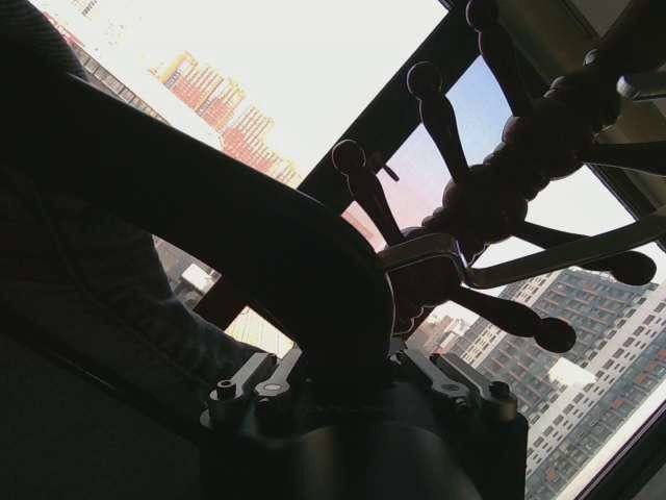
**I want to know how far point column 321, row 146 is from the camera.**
Its depth is about 1123mm.

